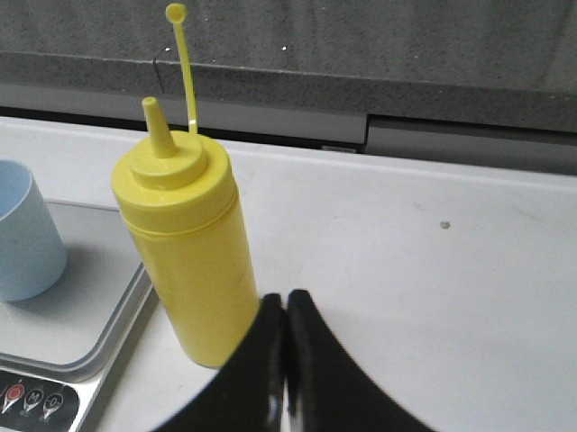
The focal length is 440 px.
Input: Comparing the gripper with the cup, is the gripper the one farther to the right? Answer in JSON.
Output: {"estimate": true}
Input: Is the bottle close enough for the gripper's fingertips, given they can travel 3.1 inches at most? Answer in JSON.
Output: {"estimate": false}
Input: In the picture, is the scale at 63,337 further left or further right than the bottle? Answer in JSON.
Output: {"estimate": "left"}
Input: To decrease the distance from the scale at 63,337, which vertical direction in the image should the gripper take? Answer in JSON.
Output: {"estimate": "down"}
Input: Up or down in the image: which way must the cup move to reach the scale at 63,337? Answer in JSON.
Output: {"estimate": "down"}
